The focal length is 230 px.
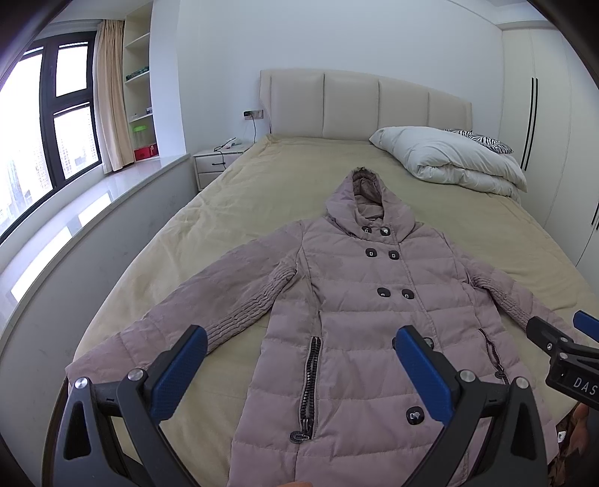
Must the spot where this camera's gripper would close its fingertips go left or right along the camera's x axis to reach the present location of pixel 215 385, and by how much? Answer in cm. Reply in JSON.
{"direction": "left", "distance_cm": 12.2}

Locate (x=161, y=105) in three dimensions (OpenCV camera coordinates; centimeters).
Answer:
(-130.2, -144.7, 147.8)

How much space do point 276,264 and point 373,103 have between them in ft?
5.875

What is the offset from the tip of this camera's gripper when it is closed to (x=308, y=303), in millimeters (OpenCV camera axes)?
(13, 37, 247)

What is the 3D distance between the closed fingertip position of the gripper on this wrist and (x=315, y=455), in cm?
20.1

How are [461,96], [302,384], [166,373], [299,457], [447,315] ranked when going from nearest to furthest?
[166,373] → [299,457] → [302,384] → [447,315] → [461,96]

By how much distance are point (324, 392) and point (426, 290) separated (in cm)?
29.6

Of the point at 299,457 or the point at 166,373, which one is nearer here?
the point at 166,373

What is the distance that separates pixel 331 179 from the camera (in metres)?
0.932

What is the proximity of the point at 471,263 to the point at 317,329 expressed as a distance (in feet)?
1.371

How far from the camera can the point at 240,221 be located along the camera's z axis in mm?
635

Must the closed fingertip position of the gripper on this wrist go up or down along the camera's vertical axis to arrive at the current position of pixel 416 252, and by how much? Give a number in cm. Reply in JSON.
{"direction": "up", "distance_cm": 5.4}

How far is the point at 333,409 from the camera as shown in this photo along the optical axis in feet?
0.789

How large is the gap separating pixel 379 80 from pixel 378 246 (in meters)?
1.751

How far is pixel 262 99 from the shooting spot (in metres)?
1.656

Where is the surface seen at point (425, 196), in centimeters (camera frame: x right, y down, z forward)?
(53.1, -27.0, 84.7)

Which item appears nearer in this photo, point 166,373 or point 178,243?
point 166,373

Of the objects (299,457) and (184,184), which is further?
(184,184)

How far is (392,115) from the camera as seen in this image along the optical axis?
1.526 metres

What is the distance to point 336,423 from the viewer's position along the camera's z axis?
22.5 centimetres

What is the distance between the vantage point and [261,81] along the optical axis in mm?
1570

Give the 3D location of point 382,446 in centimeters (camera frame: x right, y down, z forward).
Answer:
(9.8, 22.4, 19.6)

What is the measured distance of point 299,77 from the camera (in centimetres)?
148.8

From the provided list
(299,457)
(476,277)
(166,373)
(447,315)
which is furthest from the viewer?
(476,277)

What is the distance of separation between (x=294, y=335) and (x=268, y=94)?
2.047m

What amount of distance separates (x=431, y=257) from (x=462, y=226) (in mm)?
324

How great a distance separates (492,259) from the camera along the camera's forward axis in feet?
1.664
